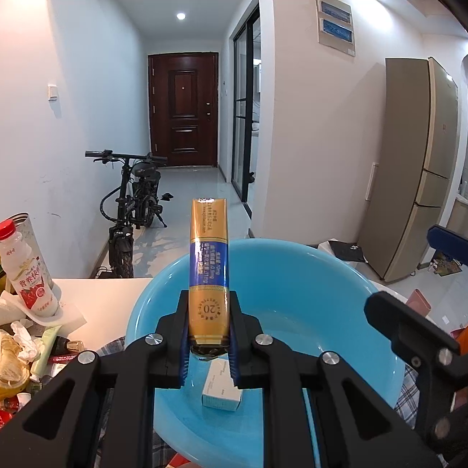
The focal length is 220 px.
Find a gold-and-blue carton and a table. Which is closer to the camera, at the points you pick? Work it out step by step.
Gold-and-blue carton: at (209, 266), depth ≈ 10.2 cm
Table: at (105, 309), depth ≈ 35.6 cm
Depths: 10.2 < 35.6
Closer to the camera: gold-and-blue carton
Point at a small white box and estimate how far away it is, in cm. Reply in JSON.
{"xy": [221, 390], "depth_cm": 19.5}
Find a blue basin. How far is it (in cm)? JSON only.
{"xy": [333, 287], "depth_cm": 27.3}
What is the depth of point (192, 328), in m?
0.088
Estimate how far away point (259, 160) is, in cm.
150.9
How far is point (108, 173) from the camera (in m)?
1.753
